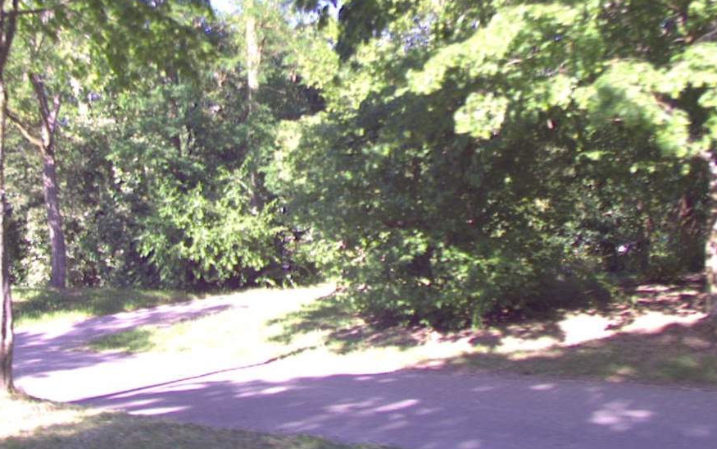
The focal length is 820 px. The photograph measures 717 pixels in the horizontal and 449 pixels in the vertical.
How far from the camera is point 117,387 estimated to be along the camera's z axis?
9.94 m

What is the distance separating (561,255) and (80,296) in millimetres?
11857

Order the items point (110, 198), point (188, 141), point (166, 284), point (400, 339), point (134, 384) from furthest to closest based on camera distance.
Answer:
point (188, 141) > point (110, 198) > point (166, 284) > point (400, 339) > point (134, 384)

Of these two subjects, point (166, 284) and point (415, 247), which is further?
point (166, 284)

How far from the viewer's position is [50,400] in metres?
9.05

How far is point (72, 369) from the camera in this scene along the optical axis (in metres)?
11.7

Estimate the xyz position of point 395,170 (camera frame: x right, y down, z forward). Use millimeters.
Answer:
(529, -799, 12968)

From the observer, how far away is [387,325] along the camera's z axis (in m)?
14.8

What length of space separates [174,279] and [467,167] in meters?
9.50

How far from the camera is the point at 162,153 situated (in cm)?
2278

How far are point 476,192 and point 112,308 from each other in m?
9.63

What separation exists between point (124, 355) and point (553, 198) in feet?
25.4

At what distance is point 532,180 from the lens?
1511cm

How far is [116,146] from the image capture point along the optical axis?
26888 millimetres

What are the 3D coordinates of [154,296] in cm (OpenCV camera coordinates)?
(-535, 182, 2095)

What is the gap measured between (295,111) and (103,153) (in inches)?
674

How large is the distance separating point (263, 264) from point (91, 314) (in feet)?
16.5

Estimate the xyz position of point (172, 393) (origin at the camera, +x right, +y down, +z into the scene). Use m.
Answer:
(-2.20, 1.96, 9.47)

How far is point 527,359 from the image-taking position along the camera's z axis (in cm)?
1131

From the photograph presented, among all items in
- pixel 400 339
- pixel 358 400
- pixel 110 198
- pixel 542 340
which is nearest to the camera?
pixel 358 400

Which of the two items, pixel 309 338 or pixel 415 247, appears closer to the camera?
pixel 415 247

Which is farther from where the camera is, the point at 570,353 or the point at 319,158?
the point at 319,158

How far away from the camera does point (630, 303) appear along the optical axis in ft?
45.0
